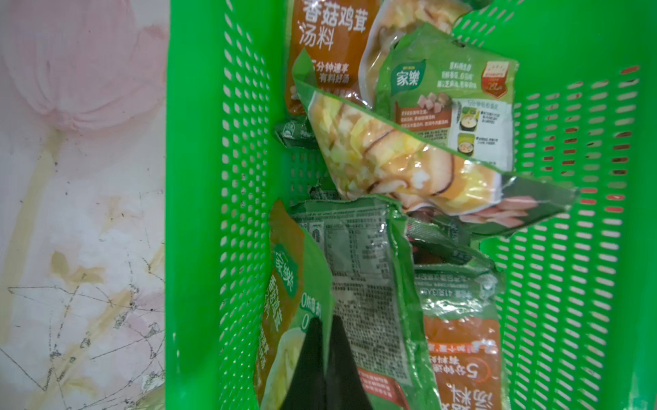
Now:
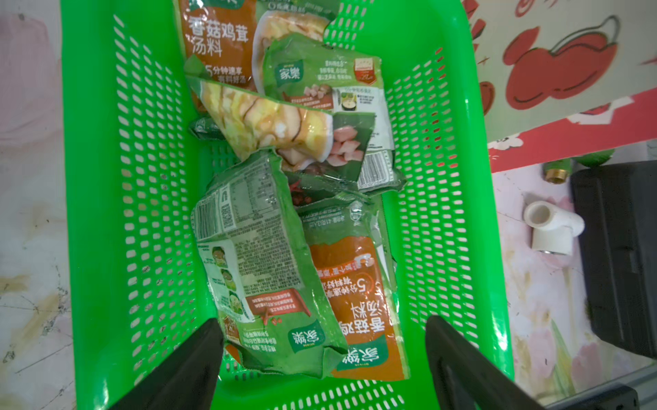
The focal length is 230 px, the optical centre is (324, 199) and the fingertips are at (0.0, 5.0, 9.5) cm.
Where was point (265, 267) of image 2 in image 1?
[359, 339]
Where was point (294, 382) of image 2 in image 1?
out of view
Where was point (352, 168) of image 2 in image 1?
[483, 226]
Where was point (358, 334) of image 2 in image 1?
out of view
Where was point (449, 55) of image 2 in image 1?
[648, 80]
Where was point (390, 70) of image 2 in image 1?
[525, 79]
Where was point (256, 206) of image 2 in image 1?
[359, 267]
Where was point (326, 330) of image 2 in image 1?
out of view
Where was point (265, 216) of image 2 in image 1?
[369, 281]
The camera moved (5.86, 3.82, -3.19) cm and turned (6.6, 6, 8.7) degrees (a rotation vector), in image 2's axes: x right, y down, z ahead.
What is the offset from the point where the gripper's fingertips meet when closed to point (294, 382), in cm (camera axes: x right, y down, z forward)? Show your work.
Same point in image 1: out of view, so can't triangulate
Depth by eye ~ 21.6 cm
Right of the camera ~ -2.8 cm
Down from the camera ~ 16.1 cm
Offset = (right, down, depth) - fingertips = (-2.8, 16.1, 21.6) - (0.0, 5.0, 9.5) = (-2.8, 11.1, 12.1) cm
If I closed now, would that point be between the fingertips? no
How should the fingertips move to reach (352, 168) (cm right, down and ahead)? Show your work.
Same point in image 1: (483, 226)
Lens distortion: small
With the camera's turn undone = (483, 226) rotated by (-6.6, -6, -8.7) degrees = (456, 229)
Parallax in x = 456 - 352 = 104 px
Pixels from centre = 456 - 324 = 132 px
Depth = (focal length * move right - pixels from centre * move ahead) / parallax = (230 * 5.86 - 132 * (-3.19)) / 104 = (1347.8 - (-421.08)) / 104 = 1768.88 / 104 = 17.0 cm
Right of the camera = (x - centre x) * depth / focal length = (352 - 324) * 17.0 / 230 = 2.1 cm
Down from the camera = (y - centre y) * depth / focal length = (168 - 199) * 17.0 / 230 = -2.3 cm
Offset = (right, down, depth) - fingertips = (2.1, -2.3, 17.0) - (0.0, 5.0, 9.5) = (2.1, -7.3, 7.5) cm
If I closed now, would that point be between the fingertips? no
